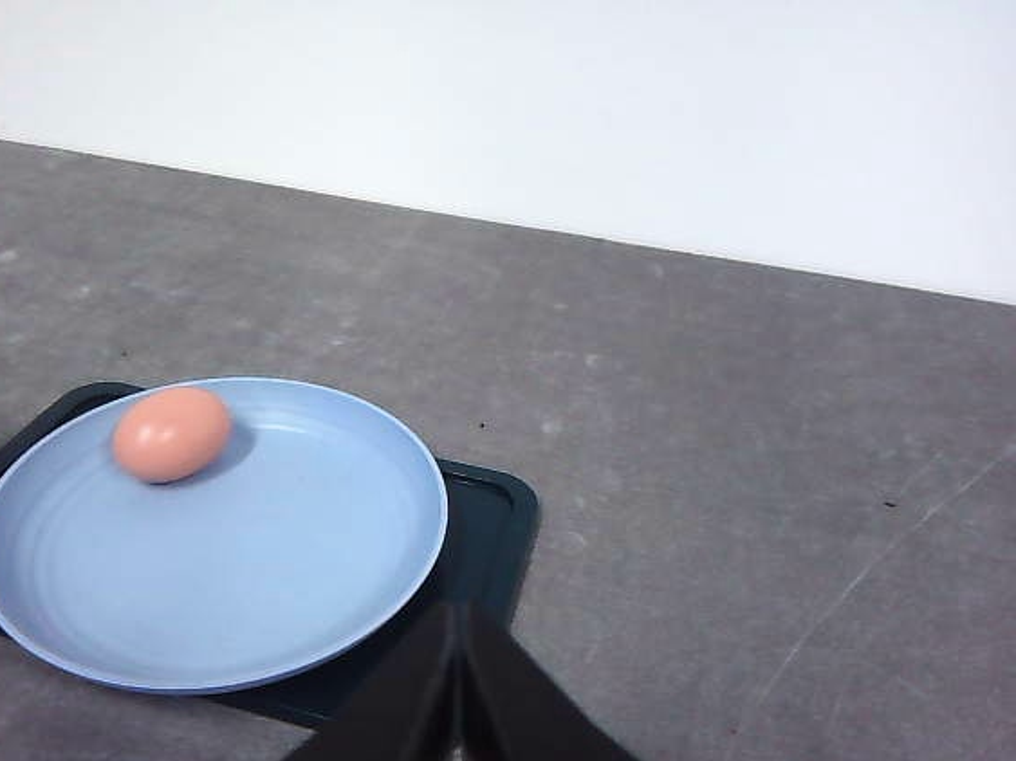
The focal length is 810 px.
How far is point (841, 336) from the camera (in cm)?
59.4
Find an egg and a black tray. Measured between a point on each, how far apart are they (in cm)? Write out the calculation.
Egg: pixel (172, 433), depth ≈ 38.5 cm
Black tray: pixel (480, 567), depth ≈ 38.3 cm
Difference across the image ≈ 15.8 cm
Depth difference = 38.5 − 38.3 = 0.2 cm
Straight-line distance = √(difference across the image² + depth difference²) = √(15.8² + 0.2²) = 15.8 cm
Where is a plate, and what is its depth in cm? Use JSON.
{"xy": [228, 577], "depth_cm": 36.1}
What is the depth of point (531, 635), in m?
0.358
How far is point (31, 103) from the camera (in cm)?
74.9
